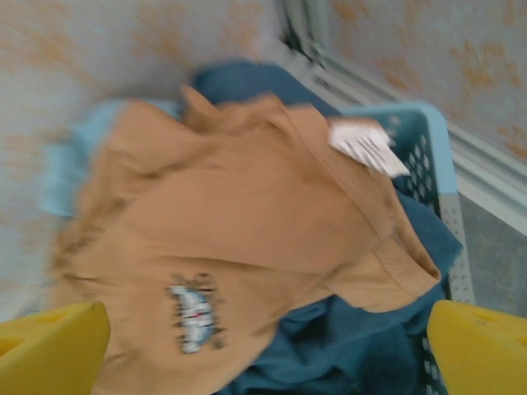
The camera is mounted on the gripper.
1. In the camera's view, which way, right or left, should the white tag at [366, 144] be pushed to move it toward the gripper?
left
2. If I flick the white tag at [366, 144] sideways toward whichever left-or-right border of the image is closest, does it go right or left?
right
